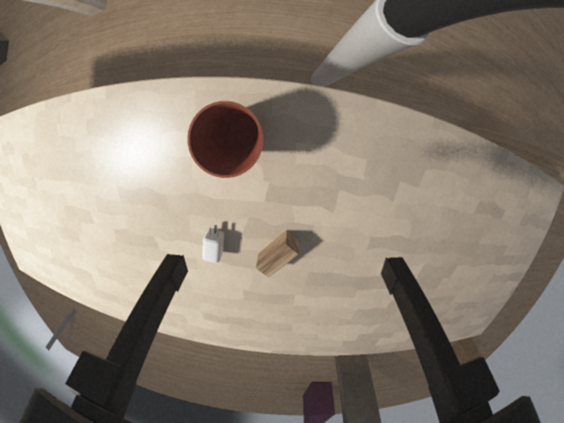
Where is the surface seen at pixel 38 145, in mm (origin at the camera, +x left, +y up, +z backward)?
(558, 150, -301)

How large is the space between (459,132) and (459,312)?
20.41 inches

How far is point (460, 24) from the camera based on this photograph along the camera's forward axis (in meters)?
0.758

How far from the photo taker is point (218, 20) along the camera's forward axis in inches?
34.05

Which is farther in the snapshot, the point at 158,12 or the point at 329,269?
the point at 158,12

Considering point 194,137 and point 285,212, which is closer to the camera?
point 194,137

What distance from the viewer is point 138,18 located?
0.813 m

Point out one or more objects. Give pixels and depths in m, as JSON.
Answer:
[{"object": "cup", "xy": [225, 139], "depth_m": 0.309}, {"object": "block", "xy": [278, 254], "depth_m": 0.345}, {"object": "plug", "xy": [213, 245], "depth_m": 0.348}]

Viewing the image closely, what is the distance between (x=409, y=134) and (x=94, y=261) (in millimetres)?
707

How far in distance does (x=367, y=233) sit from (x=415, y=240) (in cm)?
10.4

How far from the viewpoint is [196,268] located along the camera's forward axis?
1.367ft

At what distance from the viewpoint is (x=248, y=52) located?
0.949m

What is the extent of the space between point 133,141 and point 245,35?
96.7 cm

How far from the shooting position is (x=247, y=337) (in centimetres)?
51.3

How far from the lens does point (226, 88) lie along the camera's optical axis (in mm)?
281

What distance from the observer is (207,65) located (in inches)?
38.38

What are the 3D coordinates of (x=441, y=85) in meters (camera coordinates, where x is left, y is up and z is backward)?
(-0.909, 0.719, -0.957)

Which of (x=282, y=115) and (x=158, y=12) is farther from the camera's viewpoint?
(x=158, y=12)
